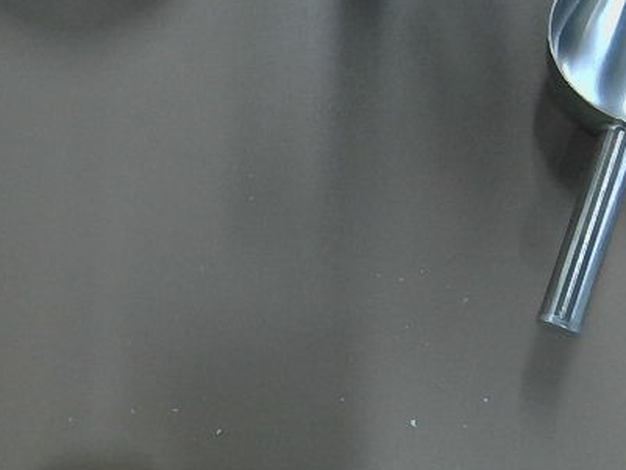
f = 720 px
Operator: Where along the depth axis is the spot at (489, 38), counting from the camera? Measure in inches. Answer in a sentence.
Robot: It's about 14.6 in away.
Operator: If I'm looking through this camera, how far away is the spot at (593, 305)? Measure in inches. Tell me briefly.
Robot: 13.7 in, roughly.
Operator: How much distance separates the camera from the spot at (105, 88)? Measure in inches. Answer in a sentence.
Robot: Its depth is about 15.4 in.
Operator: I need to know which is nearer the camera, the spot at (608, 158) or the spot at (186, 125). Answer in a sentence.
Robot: It looks like the spot at (608, 158) is nearer.
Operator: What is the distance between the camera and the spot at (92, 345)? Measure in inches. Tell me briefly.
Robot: Depth: 14.7 in.
